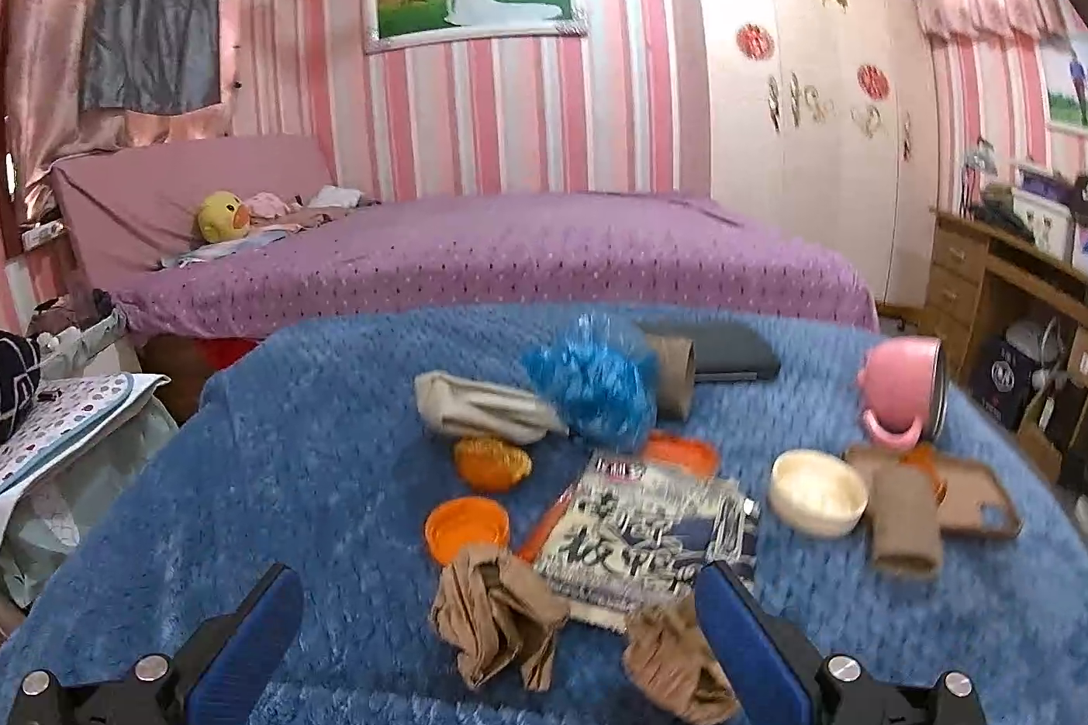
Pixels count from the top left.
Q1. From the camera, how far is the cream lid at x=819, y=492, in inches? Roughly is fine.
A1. 9

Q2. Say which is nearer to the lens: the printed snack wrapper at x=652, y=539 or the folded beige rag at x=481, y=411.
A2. printed snack wrapper

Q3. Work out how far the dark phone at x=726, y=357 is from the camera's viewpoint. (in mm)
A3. 354

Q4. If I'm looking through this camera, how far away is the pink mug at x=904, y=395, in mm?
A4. 251

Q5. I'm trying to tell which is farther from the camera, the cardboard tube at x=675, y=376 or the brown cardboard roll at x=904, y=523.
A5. cardboard tube

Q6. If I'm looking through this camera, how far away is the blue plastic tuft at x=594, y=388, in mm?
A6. 254

